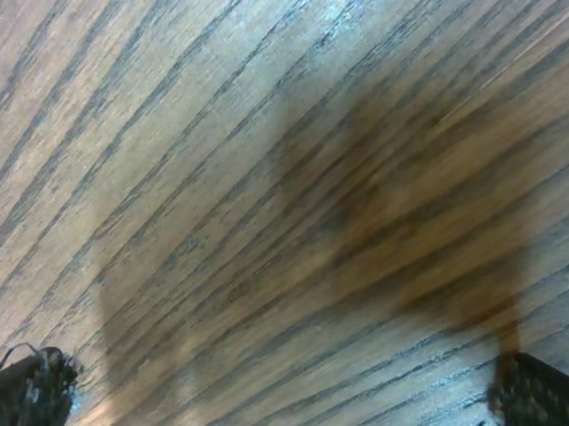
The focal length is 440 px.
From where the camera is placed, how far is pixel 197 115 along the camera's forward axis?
0.097 meters

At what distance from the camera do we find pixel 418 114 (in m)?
0.088

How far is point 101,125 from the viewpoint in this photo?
0.337ft

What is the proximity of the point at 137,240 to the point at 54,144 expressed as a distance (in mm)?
31

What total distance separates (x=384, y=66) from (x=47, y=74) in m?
0.077

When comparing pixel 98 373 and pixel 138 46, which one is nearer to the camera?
pixel 138 46

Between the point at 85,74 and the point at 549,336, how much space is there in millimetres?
120

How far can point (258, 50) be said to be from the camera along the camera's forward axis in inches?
3.59

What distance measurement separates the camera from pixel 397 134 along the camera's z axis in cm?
9.0

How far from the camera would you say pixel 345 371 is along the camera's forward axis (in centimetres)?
10.6

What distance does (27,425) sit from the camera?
78mm

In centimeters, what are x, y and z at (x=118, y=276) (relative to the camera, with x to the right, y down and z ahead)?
(-4.3, 1.6, 11.2)

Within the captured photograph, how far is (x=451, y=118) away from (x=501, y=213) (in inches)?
0.89

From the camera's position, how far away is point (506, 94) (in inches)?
3.29

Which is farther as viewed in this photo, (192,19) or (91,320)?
(91,320)

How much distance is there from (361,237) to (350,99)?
30 mm

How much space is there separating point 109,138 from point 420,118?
0.232 feet

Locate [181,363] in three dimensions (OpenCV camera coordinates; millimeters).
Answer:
(-27, 40, 115)

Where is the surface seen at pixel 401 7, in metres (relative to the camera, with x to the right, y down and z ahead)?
(0.023, -0.040, 0.084)

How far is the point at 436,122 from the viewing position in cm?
8.8

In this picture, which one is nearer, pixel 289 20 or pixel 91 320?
pixel 289 20
